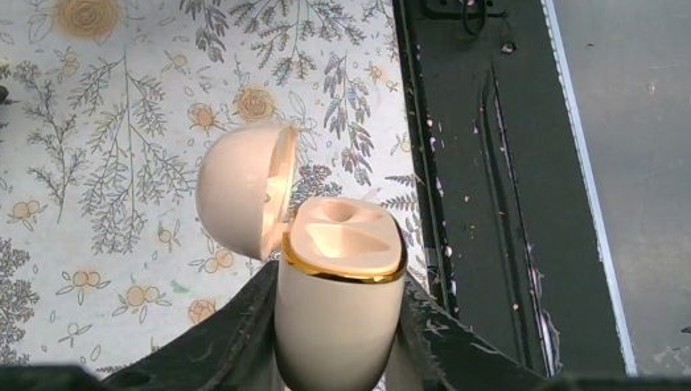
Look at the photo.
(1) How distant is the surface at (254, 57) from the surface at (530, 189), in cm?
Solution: approximately 23.2 cm
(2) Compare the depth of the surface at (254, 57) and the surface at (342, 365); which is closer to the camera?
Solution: the surface at (342, 365)
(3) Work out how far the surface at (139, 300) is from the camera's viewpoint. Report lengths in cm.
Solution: approximately 36.3 cm
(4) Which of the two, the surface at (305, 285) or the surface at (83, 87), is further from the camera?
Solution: the surface at (83, 87)
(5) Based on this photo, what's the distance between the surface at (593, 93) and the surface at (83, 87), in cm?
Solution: approximately 39.6 cm
